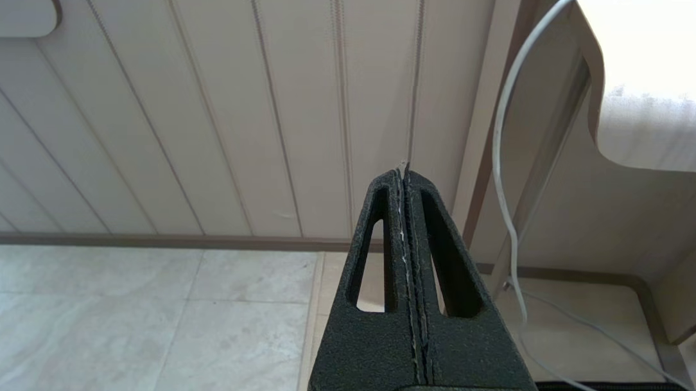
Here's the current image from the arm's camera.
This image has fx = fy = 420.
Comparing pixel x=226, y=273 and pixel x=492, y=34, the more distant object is pixel x=226, y=273.
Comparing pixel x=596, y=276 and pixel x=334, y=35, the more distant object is pixel x=596, y=276.
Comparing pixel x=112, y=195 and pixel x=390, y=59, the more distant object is pixel x=112, y=195.
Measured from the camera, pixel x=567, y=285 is 90.7 cm away.
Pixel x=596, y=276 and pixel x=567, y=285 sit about 7.0 cm from each other.
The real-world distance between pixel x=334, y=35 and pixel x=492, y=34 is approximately 22.1 cm.
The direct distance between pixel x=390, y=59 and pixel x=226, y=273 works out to 60.3 cm.
